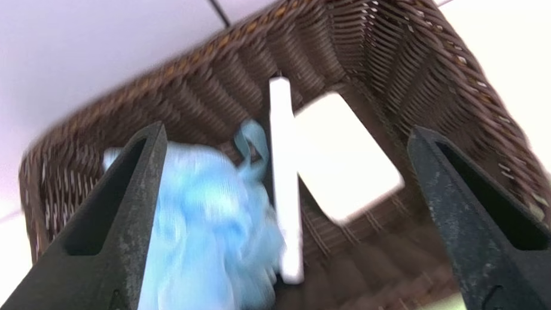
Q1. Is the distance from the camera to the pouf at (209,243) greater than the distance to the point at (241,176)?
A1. no

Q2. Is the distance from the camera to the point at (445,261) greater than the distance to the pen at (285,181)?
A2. no

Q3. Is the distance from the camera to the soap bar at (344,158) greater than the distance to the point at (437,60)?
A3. yes

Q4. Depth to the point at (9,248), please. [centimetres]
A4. 39.1 centimetres

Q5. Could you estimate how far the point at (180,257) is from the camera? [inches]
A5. 8.2 inches

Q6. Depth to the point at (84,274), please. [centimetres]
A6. 7.0 centimetres

